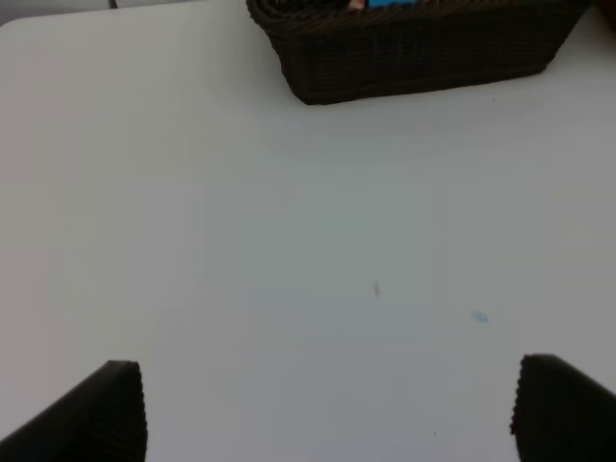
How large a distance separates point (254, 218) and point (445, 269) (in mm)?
141

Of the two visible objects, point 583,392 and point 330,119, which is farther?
point 330,119

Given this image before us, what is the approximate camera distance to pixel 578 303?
368mm

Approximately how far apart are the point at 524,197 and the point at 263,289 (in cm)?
19.9

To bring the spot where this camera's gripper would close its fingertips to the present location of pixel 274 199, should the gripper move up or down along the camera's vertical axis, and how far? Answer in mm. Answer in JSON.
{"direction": "up", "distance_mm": 56}

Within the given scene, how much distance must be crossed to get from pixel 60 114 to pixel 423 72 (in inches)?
12.35

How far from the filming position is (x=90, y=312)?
0.386 meters

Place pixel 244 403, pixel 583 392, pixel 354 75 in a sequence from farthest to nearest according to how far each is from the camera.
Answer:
pixel 354 75 > pixel 244 403 > pixel 583 392

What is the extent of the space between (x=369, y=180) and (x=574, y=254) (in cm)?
15.1

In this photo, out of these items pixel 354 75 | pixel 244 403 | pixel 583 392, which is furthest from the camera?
pixel 354 75

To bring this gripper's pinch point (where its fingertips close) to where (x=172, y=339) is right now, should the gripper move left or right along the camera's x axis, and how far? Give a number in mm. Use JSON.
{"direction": "left", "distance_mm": 92}

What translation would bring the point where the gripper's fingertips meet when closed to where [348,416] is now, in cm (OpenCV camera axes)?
(1.7, 7.3, 20.8)

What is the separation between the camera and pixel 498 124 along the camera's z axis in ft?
1.551

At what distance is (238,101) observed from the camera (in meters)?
0.511

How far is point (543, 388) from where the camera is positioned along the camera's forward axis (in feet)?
0.358

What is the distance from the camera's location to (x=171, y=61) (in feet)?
1.808

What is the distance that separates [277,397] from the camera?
1.121ft

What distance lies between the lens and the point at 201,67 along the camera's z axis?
0.542 metres

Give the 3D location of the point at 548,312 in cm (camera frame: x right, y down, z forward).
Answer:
(14.6, 4.9, 36.5)

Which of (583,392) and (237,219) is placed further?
(237,219)

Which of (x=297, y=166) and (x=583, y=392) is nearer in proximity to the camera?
(x=583, y=392)

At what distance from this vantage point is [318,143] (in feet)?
1.550

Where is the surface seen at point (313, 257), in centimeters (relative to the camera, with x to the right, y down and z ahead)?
(0.0, 1.6, 40.3)

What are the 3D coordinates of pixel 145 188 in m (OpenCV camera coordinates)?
(-0.130, -0.036, 0.454)

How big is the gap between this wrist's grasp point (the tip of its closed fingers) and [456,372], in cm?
24.0

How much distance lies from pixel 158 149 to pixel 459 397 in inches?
11.90

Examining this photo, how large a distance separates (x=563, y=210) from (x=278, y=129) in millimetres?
228
